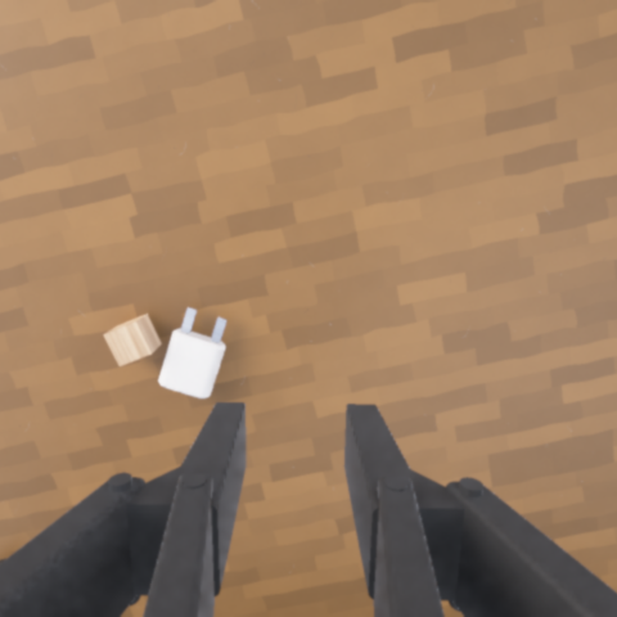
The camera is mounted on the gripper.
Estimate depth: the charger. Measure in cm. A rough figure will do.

31 centimeters

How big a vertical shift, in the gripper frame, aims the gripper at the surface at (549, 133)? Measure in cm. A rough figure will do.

Up by 12 centimeters

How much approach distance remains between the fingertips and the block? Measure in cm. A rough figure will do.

16 centimeters

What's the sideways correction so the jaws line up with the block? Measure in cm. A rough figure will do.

Left by 11 centimeters

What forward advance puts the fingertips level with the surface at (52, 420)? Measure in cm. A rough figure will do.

19 centimeters

